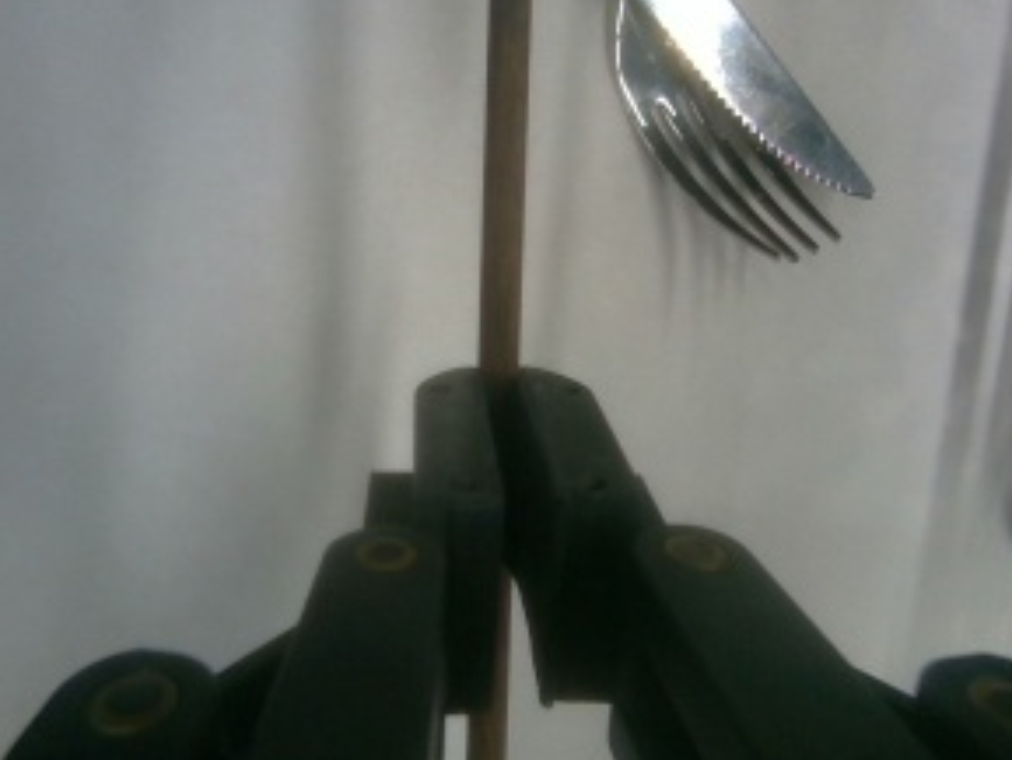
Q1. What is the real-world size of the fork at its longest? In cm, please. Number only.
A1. 5.9

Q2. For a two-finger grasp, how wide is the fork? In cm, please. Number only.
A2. 1.6

